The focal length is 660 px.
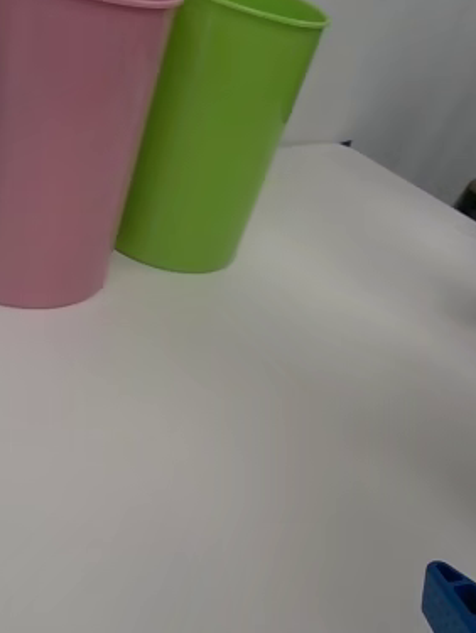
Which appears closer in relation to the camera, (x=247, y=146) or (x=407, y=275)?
(x=247, y=146)

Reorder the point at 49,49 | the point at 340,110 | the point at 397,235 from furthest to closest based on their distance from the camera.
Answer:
the point at 340,110
the point at 397,235
the point at 49,49

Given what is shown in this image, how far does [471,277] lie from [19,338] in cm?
57.0

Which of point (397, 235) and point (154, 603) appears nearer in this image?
point (154, 603)

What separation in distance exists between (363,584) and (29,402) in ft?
0.787

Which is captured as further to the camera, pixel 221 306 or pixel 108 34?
pixel 221 306

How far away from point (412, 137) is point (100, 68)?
0.996 metres

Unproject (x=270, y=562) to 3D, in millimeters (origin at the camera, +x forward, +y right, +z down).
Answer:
(379, 20, 145)

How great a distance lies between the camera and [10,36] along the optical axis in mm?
393

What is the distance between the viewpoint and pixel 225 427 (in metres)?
0.466

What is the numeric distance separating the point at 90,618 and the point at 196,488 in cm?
11.5

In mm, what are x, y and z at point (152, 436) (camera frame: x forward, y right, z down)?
(436, -57, 80)

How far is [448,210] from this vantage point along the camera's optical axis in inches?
39.96

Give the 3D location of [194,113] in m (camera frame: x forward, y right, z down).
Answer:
(0.538, -0.034, -0.156)

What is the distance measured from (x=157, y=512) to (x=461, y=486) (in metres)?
0.241

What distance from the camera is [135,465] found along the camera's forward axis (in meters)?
0.410

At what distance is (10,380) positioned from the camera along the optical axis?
435mm

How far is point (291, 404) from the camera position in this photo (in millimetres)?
512

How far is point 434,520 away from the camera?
0.455 m

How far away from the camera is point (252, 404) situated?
49.7cm

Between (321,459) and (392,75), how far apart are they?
83.7 cm

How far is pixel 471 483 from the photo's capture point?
0.503 metres

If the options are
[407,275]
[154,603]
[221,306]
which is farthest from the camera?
[407,275]
